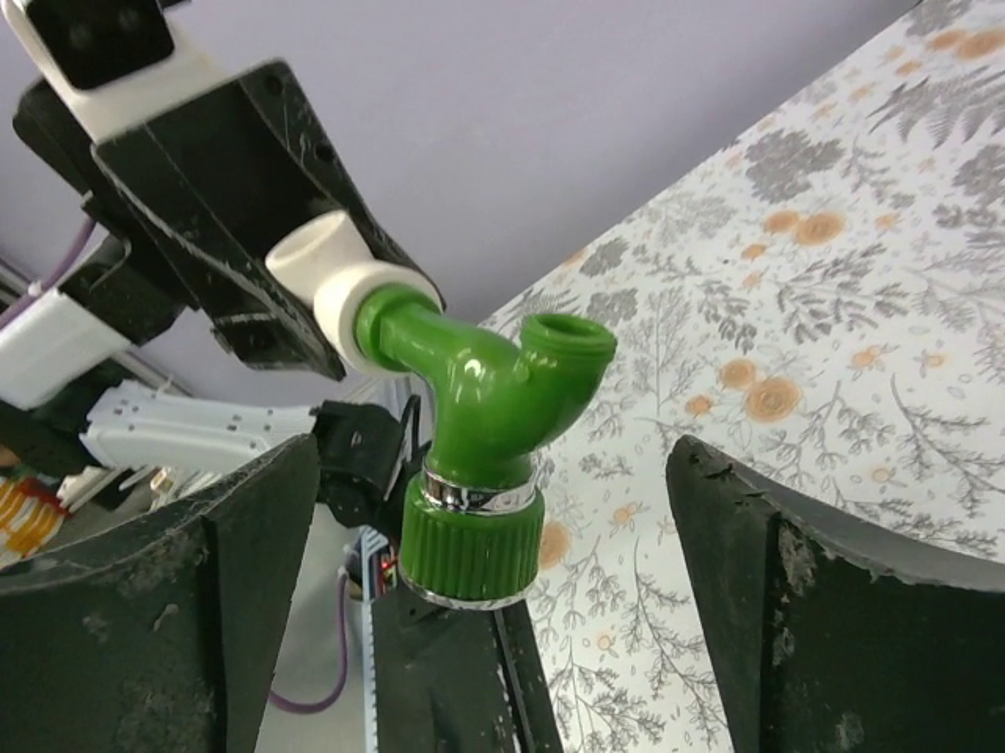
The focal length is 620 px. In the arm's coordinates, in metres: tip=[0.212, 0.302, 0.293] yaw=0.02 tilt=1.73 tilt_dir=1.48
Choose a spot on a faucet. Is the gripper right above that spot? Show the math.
Faucet: pixel (487, 416)
Going straight down, the gripper lands at: (491, 451)
Error right in the picture ≈ 0.007 m
Error up in the picture ≈ -0.002 m
Picture right, in the arm's axes = (cos(yaw), sin(yaw)) = (cos(0.02), sin(0.02)) = (1.000, 0.020)
Picture up, in the arm's axes = (-sin(yaw), cos(yaw)) = (-0.020, 1.000)
Move = error right × picture right + error up × picture up = 0.007 × (1.000, 0.020) + (-0.002) × (-0.020, 1.000) = (0.007, -0.002) m
New position = tip + move = (0.212, 0.302) + (0.007, -0.002) = (0.219, 0.300) m
Distance to move = √(0.007² + (-0.002)²) = 0.007 m
Lined up (within 0.02 m)? 0.007 < 0.02, so yes
